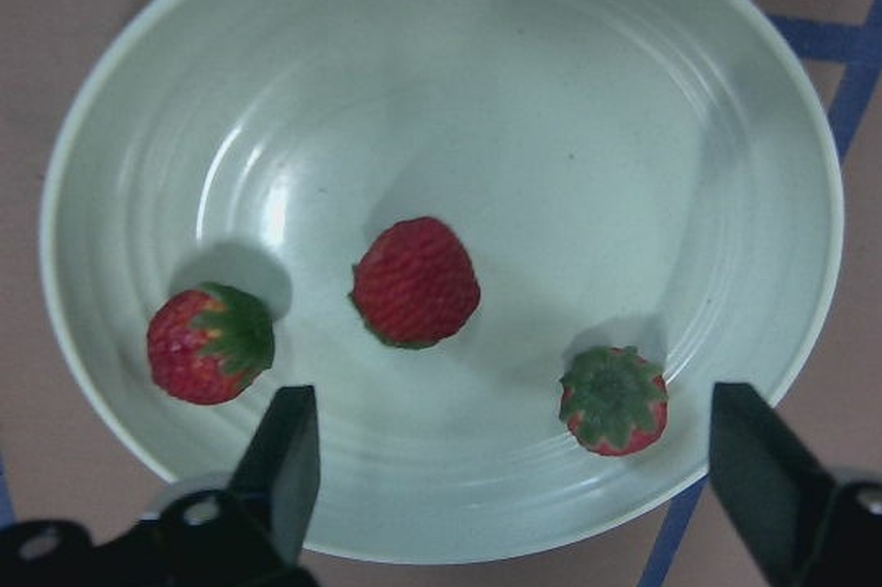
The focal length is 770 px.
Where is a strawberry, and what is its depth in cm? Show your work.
Position in the image: (210, 341)
Opposite edges: (148, 343), (272, 343)
Size in pixels = 272 - 148 = 124 px
True size ~ 3.1 cm
Distance = focal length * true size / size in pixels = 770 * 3.1 / 124 = 19.2 cm
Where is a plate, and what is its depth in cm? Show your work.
Position in the image: (513, 66)
Opposite edges: (41, 227), (841, 227)
Size in pixels = 841 - 41 = 800 px
True size ~ 18.8 cm
Distance = focal length * true size / size in pixels = 770 * 18.8 / 800 = 18.1 cm
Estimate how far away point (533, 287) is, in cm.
21.6
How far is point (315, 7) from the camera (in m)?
0.165
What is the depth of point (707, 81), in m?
0.180
